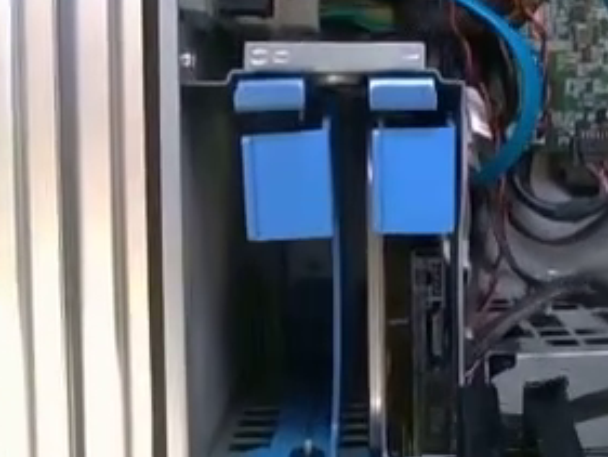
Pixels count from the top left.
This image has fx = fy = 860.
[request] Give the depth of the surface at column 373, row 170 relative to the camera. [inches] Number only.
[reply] 8.3
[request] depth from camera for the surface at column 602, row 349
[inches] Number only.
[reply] 10.8
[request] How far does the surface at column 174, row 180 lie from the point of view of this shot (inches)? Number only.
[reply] 8.0
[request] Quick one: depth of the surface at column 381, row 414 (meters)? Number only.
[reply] 0.226
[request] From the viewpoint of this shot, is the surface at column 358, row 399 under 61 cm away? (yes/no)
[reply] Yes.
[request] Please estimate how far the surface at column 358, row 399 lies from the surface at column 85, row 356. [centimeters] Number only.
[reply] 16.1
